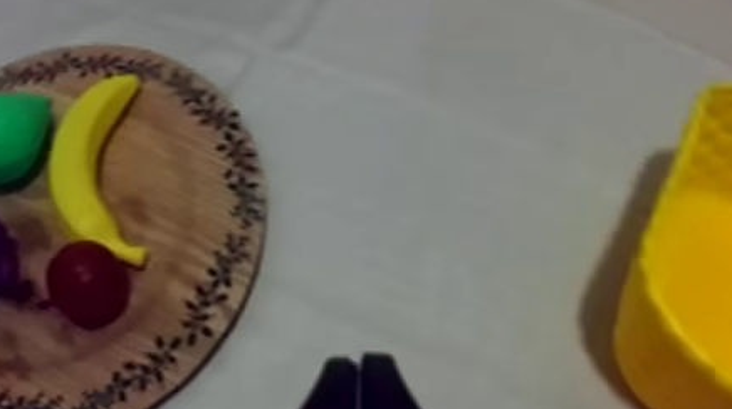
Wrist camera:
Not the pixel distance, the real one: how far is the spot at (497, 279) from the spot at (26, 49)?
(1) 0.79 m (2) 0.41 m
(2)
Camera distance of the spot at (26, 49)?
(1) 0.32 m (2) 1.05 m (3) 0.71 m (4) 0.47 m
(4)
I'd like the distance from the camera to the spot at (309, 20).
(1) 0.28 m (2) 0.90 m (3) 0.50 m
(3)
